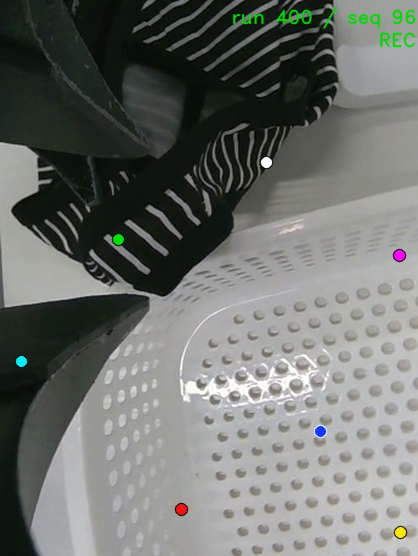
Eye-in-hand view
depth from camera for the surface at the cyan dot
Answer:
It's roughly 7.6 cm from the lens.
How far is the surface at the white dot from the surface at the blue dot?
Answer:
I'd say 15.4 cm.
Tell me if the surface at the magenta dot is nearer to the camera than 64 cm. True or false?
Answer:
True
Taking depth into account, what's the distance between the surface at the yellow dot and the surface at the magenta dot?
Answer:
Around 15.0 cm, point to point.
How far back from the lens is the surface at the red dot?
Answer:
About 28.4 cm from the camera.
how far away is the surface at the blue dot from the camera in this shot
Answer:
Close to 27.6 cm.
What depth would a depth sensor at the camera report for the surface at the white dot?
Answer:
25.0 cm from the camera.
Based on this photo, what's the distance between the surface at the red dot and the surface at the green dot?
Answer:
Around 18.0 cm.
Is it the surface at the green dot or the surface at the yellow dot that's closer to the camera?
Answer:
Looks like the surface at the green dot.
